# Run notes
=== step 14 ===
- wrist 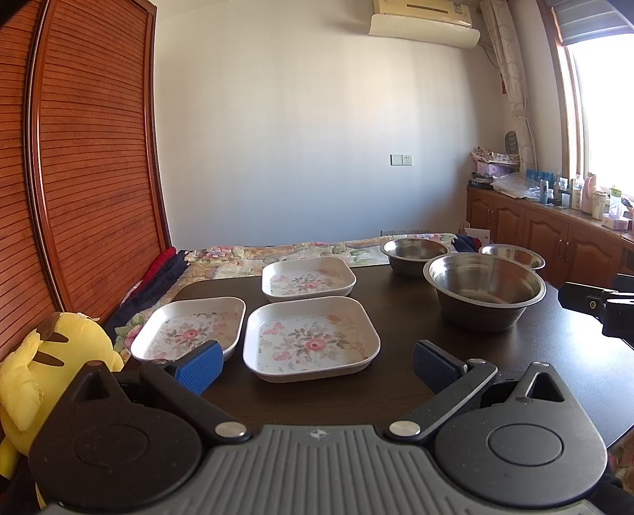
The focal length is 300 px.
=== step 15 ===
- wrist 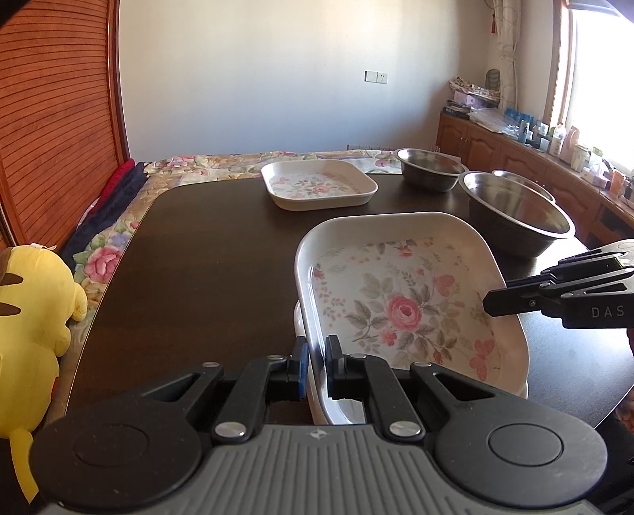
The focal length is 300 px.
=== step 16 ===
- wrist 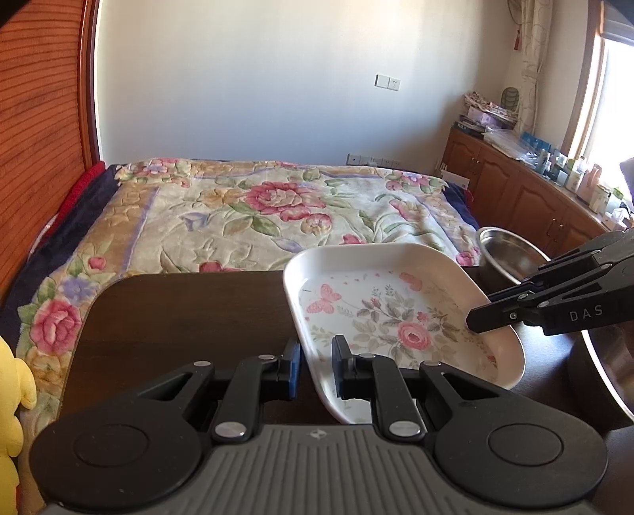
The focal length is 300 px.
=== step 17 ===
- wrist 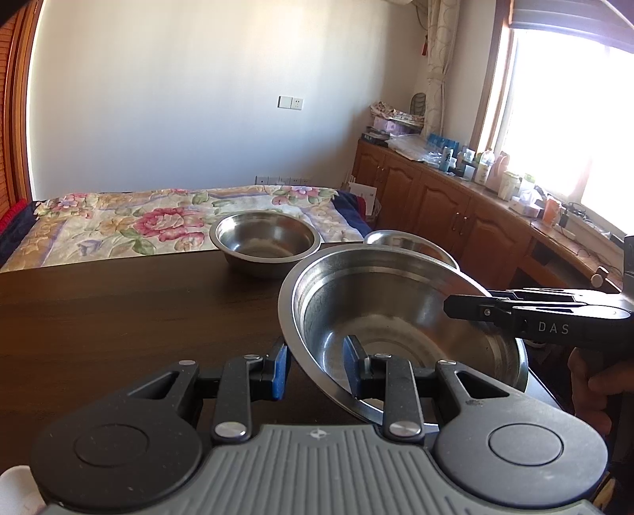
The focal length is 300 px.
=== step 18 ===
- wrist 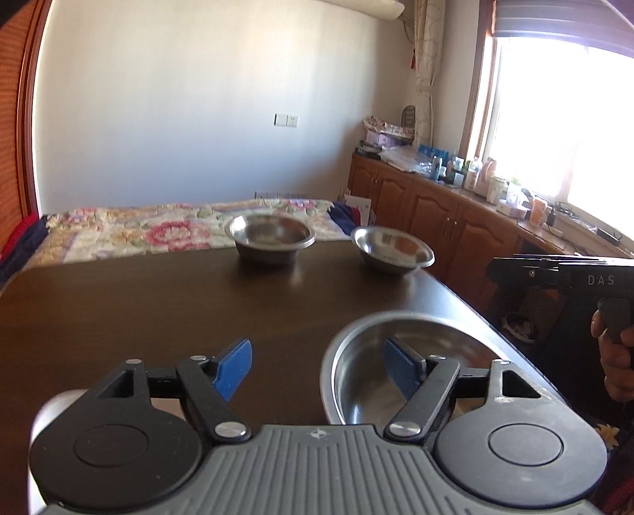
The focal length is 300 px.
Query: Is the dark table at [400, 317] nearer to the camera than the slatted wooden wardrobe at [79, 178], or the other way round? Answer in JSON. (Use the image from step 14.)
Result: {"value": "dark table"}
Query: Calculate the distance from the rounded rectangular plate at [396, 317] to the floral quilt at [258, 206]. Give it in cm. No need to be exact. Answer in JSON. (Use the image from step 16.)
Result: {"value_cm": 75}
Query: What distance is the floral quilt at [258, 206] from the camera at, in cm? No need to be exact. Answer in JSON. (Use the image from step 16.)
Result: {"value_cm": 87}
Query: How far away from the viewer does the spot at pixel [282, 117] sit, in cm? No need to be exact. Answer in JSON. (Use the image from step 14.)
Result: {"value_cm": 189}
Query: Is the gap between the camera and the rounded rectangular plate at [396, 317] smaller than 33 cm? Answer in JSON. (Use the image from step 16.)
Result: {"value": true}
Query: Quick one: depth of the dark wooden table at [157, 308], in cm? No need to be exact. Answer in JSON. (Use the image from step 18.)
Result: {"value_cm": 29}
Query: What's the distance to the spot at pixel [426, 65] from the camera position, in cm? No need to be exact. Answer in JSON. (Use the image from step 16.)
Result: {"value_cm": 150}
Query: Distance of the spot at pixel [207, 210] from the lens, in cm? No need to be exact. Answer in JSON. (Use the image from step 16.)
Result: {"value_cm": 80}
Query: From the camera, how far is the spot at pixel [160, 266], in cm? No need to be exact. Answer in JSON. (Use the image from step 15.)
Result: {"value_cm": 26}
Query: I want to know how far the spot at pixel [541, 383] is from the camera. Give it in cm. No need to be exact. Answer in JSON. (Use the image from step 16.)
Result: {"value_cm": 20}
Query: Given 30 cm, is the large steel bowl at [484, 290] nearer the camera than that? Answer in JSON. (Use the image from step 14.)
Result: {"value": false}
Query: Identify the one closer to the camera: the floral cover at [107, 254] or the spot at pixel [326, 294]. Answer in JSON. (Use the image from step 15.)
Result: {"value": "spot at pixel [326, 294]"}
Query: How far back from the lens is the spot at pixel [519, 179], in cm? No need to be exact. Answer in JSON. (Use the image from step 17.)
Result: {"value_cm": 119}
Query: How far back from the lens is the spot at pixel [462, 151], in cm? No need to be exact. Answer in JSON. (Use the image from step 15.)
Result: {"value_cm": 179}
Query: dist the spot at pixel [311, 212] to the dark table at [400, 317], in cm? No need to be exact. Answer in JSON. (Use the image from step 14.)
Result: {"value_cm": 186}
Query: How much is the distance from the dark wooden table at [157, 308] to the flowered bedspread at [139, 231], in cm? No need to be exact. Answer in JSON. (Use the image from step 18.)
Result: {"value_cm": 90}
